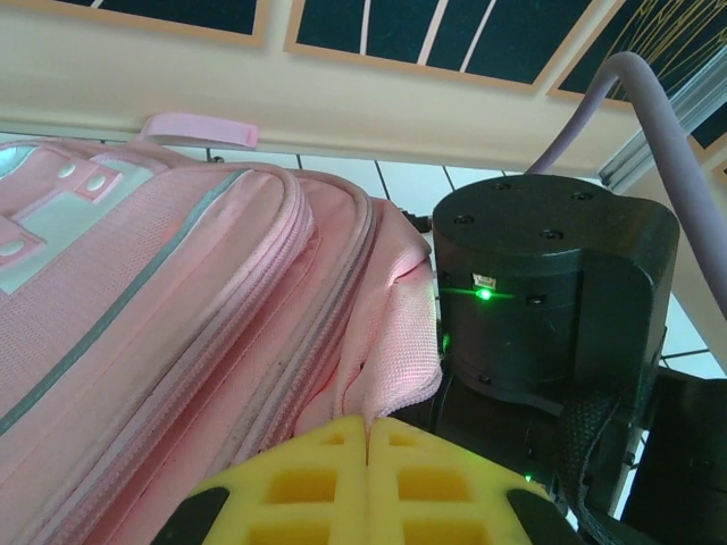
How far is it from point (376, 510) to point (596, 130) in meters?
0.748

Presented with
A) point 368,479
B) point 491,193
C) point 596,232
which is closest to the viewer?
point 368,479

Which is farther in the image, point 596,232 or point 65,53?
point 65,53

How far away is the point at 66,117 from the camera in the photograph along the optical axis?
44.0 centimetres

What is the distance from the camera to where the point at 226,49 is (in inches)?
17.06

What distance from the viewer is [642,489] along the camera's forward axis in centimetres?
13.7

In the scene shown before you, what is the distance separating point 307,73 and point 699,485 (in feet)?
1.543

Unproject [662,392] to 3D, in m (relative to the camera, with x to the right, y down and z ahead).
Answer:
(0.110, 0.043, 0.162)

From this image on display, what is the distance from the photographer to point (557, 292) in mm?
121

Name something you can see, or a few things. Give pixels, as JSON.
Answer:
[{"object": "bag", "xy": [392, 342]}]

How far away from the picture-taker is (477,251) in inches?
4.79

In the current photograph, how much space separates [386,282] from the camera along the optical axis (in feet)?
0.432

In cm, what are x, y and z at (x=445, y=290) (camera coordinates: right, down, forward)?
(2.6, 0.5, 13.8)

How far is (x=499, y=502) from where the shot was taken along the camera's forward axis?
0.061 m

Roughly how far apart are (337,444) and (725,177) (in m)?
0.775

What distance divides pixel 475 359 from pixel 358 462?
0.083 metres

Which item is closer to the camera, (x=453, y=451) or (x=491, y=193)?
(x=453, y=451)

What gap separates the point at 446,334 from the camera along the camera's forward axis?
150mm
